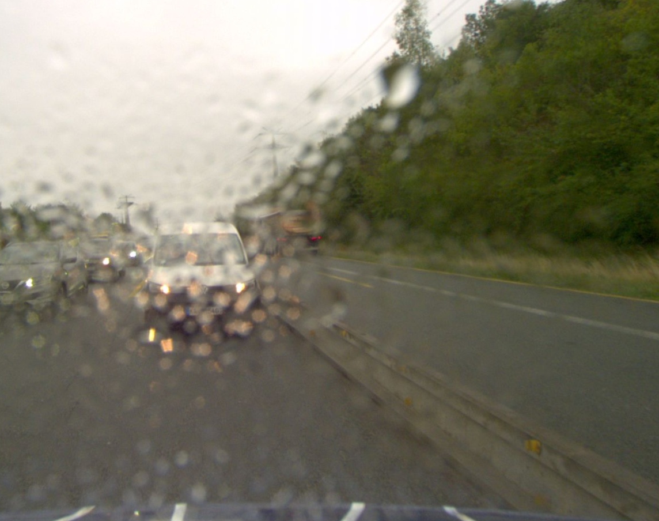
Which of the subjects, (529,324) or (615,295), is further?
(615,295)

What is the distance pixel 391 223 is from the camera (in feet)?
113

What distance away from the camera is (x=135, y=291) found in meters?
15.1

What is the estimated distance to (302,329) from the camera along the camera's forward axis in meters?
7.87

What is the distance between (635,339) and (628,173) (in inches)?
469

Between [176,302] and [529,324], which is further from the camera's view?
[529,324]

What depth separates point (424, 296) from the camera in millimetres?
13903

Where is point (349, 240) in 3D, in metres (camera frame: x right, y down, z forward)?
(0.91, -1.52, 40.94)

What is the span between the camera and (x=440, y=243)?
27.7 metres

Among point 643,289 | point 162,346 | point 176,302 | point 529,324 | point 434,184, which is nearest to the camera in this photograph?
point 176,302

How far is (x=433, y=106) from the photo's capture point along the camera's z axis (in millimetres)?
43229

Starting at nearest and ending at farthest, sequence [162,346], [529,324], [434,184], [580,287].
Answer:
[162,346], [529,324], [580,287], [434,184]

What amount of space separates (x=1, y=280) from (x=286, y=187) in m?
60.5

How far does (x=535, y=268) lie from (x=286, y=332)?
36.2 ft

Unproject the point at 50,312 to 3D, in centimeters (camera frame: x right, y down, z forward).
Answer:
(-528, 102, 898)

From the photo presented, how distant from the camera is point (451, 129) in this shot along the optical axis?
3537 cm

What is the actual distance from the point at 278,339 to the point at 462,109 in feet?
84.1

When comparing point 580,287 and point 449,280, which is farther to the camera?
point 449,280

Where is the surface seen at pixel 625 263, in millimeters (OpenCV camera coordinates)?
(7733, 36, 17564)

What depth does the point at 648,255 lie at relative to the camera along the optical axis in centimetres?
1751

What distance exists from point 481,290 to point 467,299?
1.80 metres

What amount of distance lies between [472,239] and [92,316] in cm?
1849

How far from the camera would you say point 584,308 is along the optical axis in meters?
11.9
